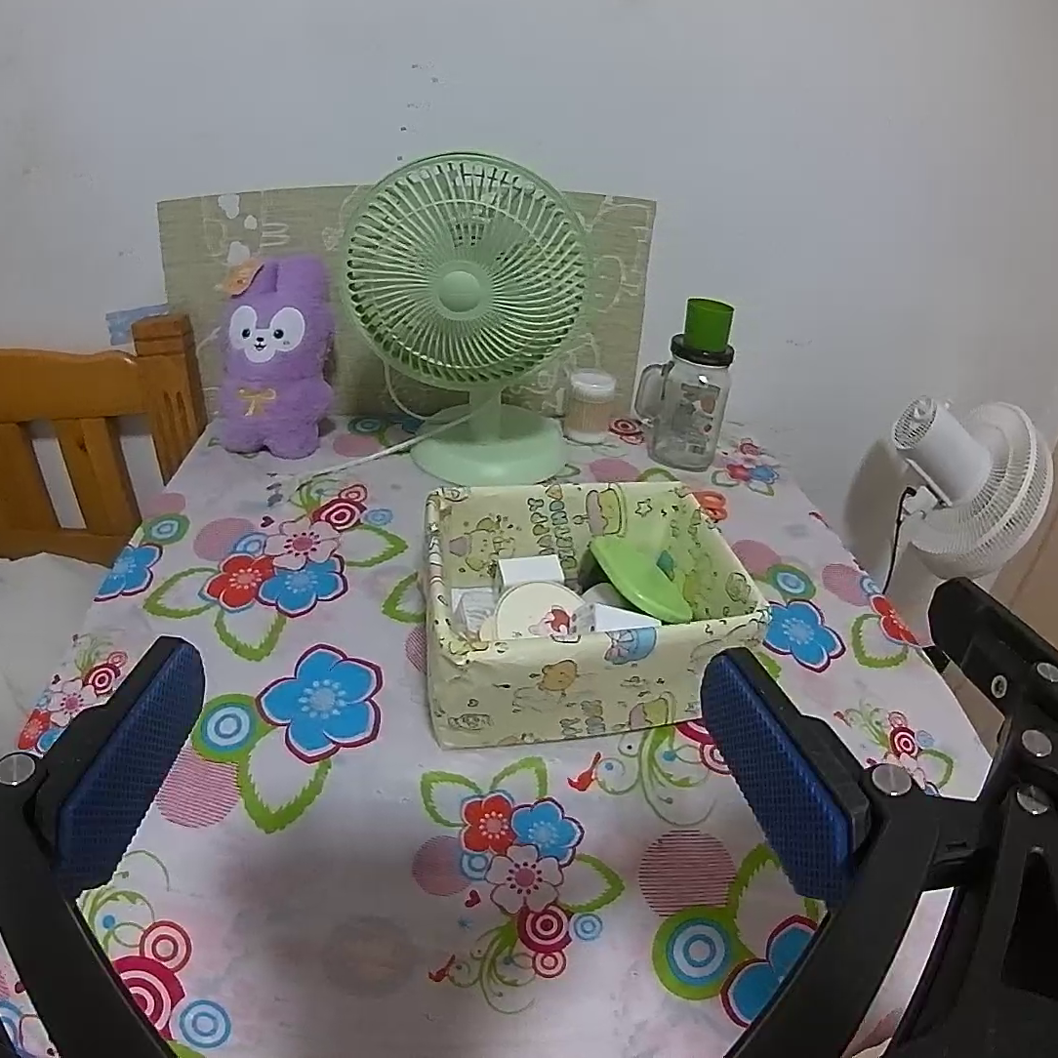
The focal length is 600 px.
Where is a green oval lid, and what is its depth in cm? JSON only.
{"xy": [634, 571], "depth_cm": 39.8}
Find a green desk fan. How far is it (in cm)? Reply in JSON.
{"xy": [461, 263], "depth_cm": 46.0}
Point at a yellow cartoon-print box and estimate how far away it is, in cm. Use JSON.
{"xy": [548, 681], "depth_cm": 30.0}
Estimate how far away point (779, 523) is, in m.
0.555
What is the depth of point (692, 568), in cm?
39.9
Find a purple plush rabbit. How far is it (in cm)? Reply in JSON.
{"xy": [276, 394], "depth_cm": 62.8}
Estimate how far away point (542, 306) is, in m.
0.479
